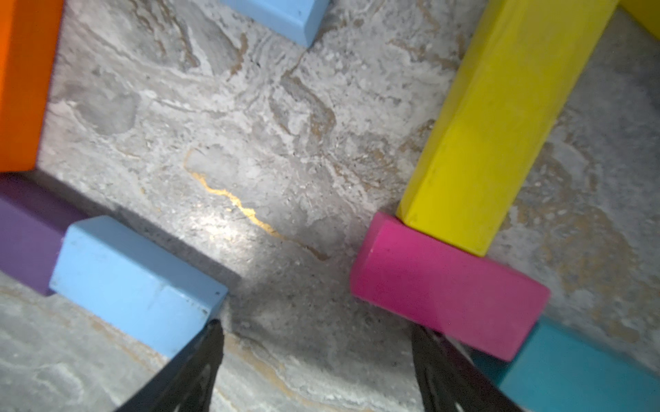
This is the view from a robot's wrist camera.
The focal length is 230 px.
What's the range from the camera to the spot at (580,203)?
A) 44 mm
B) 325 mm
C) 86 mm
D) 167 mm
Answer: C)
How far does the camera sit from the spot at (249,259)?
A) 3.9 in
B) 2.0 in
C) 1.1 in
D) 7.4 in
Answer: A)
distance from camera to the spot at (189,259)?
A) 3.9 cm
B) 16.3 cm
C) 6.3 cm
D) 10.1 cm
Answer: D)
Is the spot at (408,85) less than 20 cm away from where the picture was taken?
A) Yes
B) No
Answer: A)
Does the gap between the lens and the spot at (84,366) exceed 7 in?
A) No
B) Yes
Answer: A)
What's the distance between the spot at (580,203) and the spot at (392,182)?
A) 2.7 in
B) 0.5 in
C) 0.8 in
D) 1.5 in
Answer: A)
